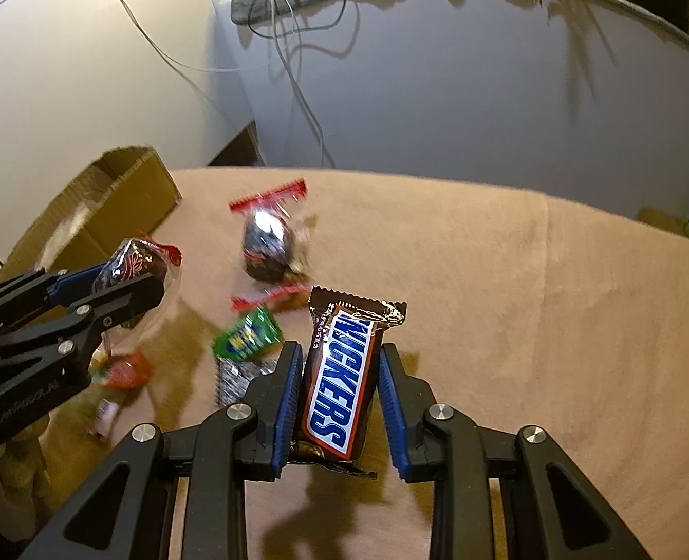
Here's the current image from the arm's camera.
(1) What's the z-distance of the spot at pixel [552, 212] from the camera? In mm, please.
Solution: 189 mm
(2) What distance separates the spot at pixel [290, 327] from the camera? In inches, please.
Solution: 7 in
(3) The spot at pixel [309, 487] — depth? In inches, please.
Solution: 5 in
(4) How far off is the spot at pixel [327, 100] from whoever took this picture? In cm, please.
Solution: 59 cm
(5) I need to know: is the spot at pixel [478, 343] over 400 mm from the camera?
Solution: No
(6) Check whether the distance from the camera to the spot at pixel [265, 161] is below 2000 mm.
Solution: Yes
